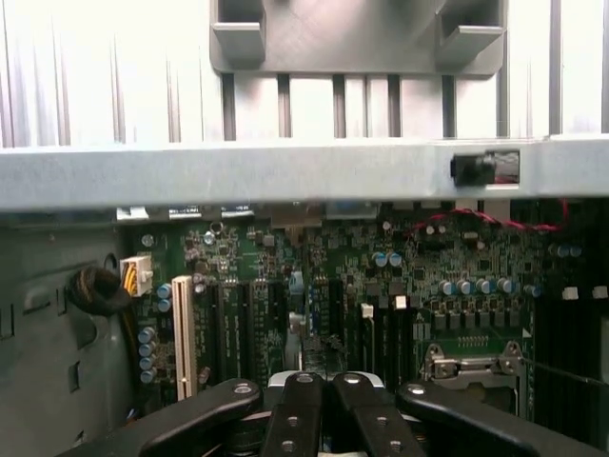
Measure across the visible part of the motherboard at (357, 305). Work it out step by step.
Actual span ≈ 27.2 cm
Edges: (139, 298), (532, 312)
Span in pixels = sqrt((532 - 139)^2 + (312 - 298)^2) = 393 px
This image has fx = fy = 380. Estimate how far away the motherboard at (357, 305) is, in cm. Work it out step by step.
Distance from the camera = focal length * actual span / span in pixels = 380 * 27.2 / 393 = 26.3 cm
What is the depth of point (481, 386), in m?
0.259
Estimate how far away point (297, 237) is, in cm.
25.2
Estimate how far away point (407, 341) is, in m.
0.256
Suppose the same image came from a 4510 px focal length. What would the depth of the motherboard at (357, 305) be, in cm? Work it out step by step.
Distance from the camera = focal length * actual span / span in pixels = 4510 * 27.2 / 393 = 312.1 cm
